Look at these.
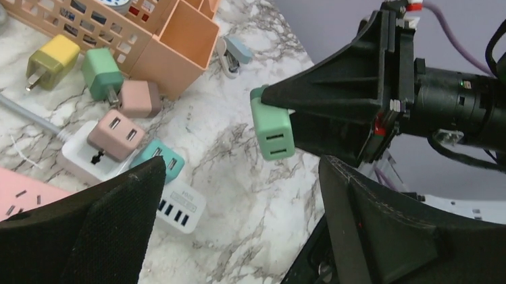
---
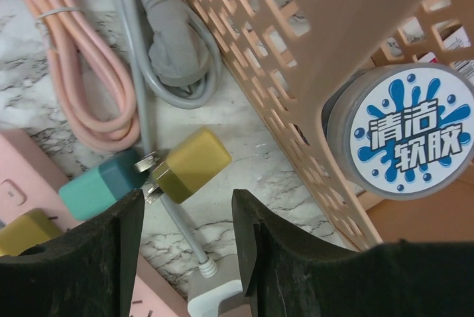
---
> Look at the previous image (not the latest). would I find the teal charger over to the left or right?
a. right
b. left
b. left
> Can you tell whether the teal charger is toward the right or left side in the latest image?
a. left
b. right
a. left
